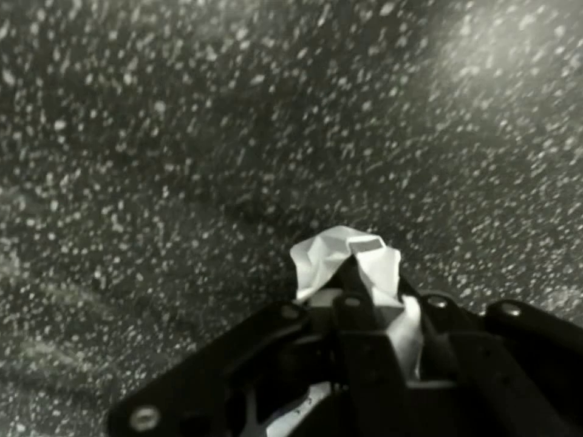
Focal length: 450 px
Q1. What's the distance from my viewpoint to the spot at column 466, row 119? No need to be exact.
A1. Estimated at 15 cm.

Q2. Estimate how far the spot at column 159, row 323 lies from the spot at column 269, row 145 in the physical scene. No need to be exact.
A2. I get 9 cm.

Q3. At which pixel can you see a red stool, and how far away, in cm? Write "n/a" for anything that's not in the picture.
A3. n/a

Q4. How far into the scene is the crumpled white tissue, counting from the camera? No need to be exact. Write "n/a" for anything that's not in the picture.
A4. Approximately 14 cm.

